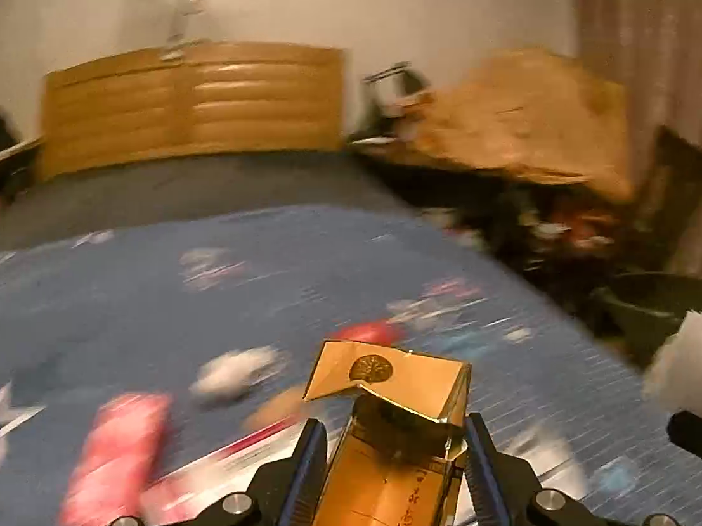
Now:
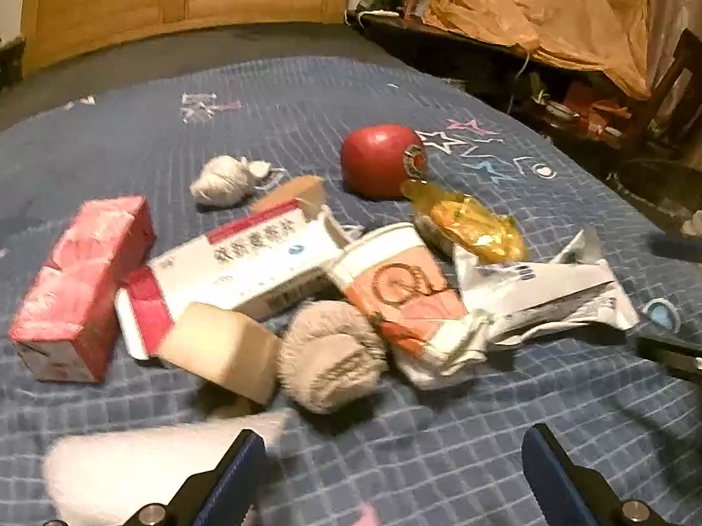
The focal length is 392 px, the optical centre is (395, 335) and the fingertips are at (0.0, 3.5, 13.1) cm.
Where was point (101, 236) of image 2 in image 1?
[130, 436]
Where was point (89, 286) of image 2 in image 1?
[124, 484]
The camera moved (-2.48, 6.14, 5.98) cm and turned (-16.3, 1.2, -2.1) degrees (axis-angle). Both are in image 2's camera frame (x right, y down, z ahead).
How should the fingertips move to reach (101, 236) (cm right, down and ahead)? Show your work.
In image 1: (130, 436)
Lens distortion: too large to triangulate
Depth ≈ 18.5 cm
Right of the camera ≈ -18.2 cm
Down from the camera ≈ -6.1 cm
From the fingertips = (right, down, depth) - fingertips = (-18.2, -6.1, 18.5) - (0.0, 3.5, 13.1) = (-18.2, -9.6, 5.4) cm
Between the fingers? no
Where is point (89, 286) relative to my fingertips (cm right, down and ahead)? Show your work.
In image 1: (124, 484)
Lens distortion: too large to triangulate
Depth ≈ 16.1 cm
Right of the camera ≈ -16.5 cm
Down from the camera ≈ -2.6 cm
From the fingertips = (right, down, depth) - fingertips = (-16.5, -2.6, 16.1) - (0.0, 3.5, 13.1) = (-16.5, -6.1, 3.0) cm
Between the fingers? no
